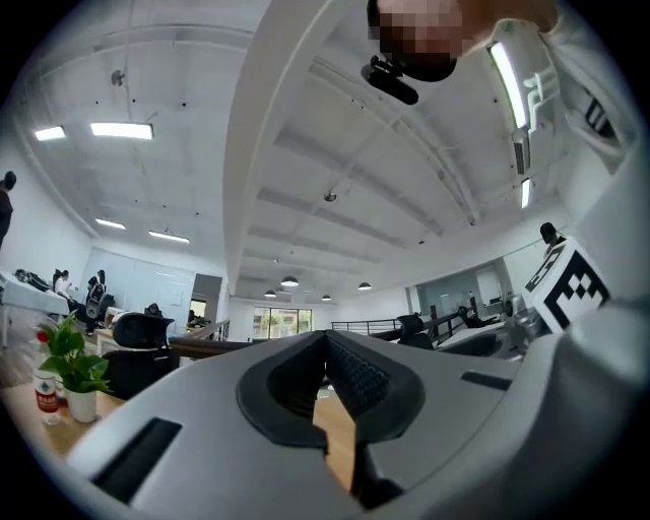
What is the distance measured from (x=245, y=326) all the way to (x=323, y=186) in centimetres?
792.9

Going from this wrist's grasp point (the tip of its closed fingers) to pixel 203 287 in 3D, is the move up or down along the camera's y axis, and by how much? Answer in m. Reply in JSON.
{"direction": "down", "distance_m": 1.007}

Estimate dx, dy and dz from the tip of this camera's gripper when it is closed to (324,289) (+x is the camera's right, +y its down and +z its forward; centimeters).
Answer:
(-4.0, 189.0, 898.9)

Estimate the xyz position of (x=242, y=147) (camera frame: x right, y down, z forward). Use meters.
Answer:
(-0.556, -0.741, 0.827)

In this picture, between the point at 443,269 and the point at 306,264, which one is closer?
the point at 443,269

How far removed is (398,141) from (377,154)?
438mm

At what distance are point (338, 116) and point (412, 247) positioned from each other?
5668 millimetres

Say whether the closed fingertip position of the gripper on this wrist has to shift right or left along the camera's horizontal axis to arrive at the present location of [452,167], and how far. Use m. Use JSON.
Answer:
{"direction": "right", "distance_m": 2.426}

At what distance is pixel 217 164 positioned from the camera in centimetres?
238.6

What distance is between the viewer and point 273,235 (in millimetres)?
4794

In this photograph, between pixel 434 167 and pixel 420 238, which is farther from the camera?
pixel 420 238

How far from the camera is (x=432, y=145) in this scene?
1875 millimetres

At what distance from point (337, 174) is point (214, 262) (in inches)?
194.33

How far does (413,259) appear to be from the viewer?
5.82 m

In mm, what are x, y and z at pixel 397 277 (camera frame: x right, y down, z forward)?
(3162, 874, 6287)

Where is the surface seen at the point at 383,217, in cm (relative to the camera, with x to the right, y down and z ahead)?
(173.9, -119.3, 433.2)

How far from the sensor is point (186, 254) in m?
4.20

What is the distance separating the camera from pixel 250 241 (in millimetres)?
5000

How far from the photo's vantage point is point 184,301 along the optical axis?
386.8 centimetres

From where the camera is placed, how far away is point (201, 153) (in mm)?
2091

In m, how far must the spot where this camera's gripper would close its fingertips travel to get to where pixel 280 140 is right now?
2.80

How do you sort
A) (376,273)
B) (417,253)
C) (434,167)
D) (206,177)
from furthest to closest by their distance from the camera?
(376,273) > (417,253) > (206,177) > (434,167)

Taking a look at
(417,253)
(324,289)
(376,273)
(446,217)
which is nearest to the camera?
(446,217)

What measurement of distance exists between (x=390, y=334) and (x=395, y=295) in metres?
6.21

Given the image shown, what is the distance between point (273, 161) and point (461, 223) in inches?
231.88

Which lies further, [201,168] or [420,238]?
[420,238]

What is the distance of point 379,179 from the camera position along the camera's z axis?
291.8cm
